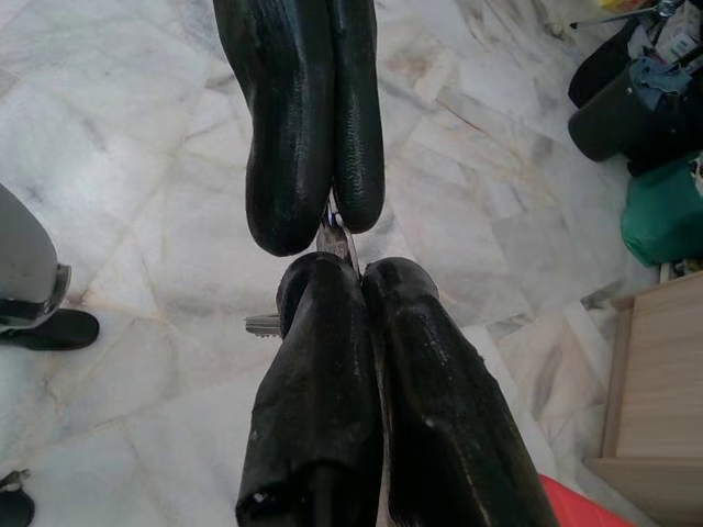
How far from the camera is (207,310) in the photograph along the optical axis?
86.9cm

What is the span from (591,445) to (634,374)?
222 mm

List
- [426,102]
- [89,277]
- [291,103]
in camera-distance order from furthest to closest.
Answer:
1. [426,102]
2. [89,277]
3. [291,103]

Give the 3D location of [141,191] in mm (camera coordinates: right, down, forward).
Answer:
(-424, -142, 899)

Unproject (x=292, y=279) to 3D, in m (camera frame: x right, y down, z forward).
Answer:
(-0.011, 0.004, 0.085)

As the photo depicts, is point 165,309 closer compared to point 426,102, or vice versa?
point 165,309

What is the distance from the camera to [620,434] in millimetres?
1105

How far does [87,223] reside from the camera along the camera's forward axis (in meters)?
0.833

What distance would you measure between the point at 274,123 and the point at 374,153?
0.075 feet

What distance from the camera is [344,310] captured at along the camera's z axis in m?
0.070

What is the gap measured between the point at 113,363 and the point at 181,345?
0.376 feet

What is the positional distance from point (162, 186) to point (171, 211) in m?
0.061

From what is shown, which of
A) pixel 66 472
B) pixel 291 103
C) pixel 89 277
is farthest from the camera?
pixel 89 277

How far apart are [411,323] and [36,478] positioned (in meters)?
0.832

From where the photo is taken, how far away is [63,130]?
881mm

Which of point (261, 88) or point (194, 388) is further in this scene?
point (194, 388)

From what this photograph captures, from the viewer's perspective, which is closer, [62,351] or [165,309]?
[62,351]

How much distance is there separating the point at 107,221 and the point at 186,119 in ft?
0.990

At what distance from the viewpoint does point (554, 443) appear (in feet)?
3.684

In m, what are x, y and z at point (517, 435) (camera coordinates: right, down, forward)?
(0.023, 0.024, 0.061)

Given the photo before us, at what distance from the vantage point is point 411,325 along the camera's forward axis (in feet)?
0.224

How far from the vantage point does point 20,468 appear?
66.5 centimetres

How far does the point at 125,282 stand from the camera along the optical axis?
32.36 inches
